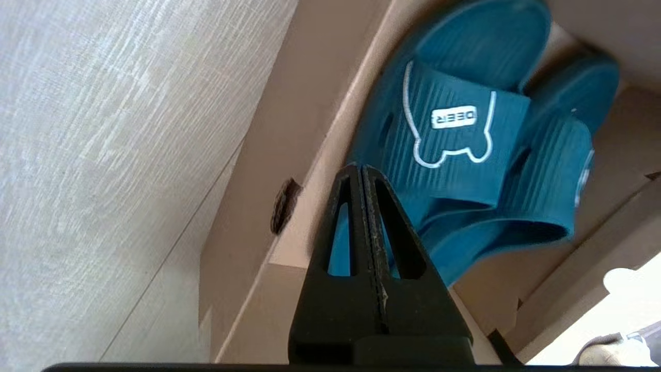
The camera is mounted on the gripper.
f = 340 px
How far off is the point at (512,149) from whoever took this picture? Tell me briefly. Roughly 9.3 inches from the viewpoint.
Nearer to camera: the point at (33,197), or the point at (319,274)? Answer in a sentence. The point at (319,274) is closest.
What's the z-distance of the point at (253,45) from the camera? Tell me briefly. Approximately 8.6 inches.
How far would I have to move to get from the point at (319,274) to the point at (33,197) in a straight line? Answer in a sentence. It comes to 10.3 inches.
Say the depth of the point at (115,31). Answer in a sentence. The camera is 7.8 inches from the point at (115,31).
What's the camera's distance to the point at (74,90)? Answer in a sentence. It's roughly 8.2 inches from the lens.
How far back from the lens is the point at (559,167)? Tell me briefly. About 9.6 inches from the camera.
